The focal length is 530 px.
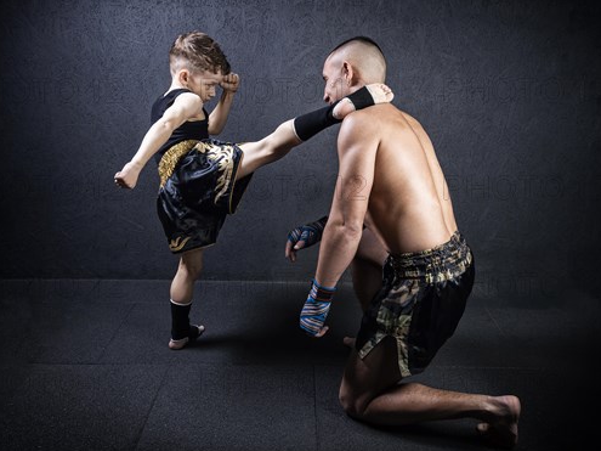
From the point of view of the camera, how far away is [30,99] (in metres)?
2.65

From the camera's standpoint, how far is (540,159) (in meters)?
2.74

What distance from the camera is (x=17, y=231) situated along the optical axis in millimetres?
2845

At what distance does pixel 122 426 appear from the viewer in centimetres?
175

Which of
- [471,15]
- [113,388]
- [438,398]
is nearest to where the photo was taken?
[438,398]

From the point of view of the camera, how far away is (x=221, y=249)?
2860 mm

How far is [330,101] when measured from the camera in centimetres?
186

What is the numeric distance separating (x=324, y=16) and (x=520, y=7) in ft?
3.13

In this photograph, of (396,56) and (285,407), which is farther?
(396,56)

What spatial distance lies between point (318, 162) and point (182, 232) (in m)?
0.96

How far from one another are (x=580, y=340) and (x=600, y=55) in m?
1.43

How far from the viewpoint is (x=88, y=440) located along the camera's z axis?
1679 millimetres

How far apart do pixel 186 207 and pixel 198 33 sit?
0.65 metres

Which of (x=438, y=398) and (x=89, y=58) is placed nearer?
(x=438, y=398)

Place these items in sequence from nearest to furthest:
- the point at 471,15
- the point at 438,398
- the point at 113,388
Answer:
the point at 438,398, the point at 113,388, the point at 471,15

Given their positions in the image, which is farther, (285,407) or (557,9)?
(557,9)

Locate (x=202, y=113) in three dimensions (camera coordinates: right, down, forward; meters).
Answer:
(-0.37, -0.43, 2.02)

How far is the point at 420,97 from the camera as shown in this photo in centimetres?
262

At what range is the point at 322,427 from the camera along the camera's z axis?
5.76 ft

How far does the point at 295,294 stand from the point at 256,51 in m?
1.23

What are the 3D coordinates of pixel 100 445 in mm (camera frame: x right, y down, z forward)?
(-617, 677, 1657)

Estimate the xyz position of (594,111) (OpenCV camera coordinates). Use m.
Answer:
(1.52, -0.59, 2.68)

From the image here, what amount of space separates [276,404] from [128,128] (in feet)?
5.18
